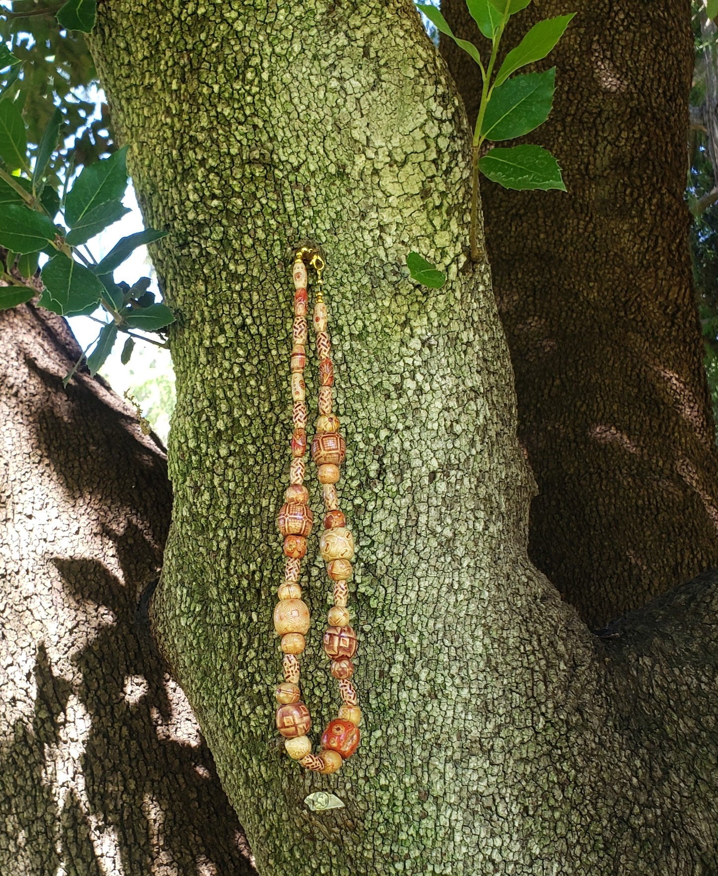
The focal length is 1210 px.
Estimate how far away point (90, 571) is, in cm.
80.3
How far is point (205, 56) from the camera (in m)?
0.65
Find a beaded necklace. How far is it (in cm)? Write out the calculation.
Location: (331, 549)
Endpoints: (305, 247), (318, 768)
Apparent size = sqrt((318 - 305)^2 + (768 - 247)^2) = 521 px
True size: about 27.2 cm
Distance = focal length * true size / apparent size = 1210 * 27.2 / 521 = 63.2 cm
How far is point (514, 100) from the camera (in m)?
0.62
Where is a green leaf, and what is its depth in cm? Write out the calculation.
Location: (522, 168)
Endpoints: (479, 162), (560, 173)
Apparent size = sqrt((560 - 479)^2 + (173 - 162)^2) = 82 px
True size: about 4.2 cm
Distance = focal length * true size / apparent size = 1210 * 4.2 / 82 = 62.0 cm
